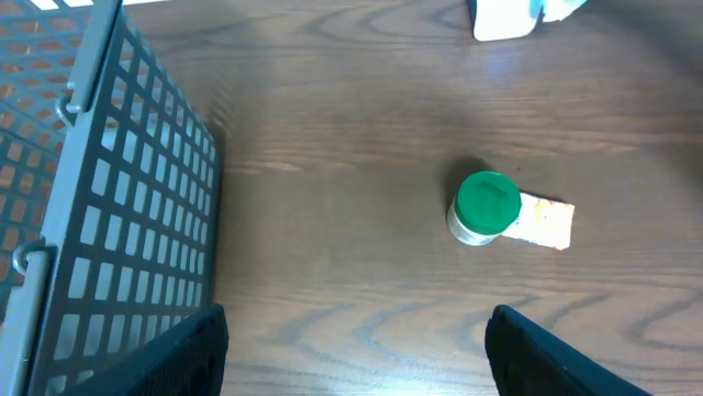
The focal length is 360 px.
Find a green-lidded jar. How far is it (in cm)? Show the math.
Pixel: (484, 210)
Opposite edges: (461, 186), (504, 229)
Apparent size = √((504 - 461)² + (229 - 186)²) = 61 px
Actual size ≈ 6.2 cm
Depth = focal length · actual size / apparent size = 360 · 6.2 / 61 = 36.6 cm
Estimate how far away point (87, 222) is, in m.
0.23
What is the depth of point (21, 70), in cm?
37.6
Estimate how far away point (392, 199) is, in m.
0.47
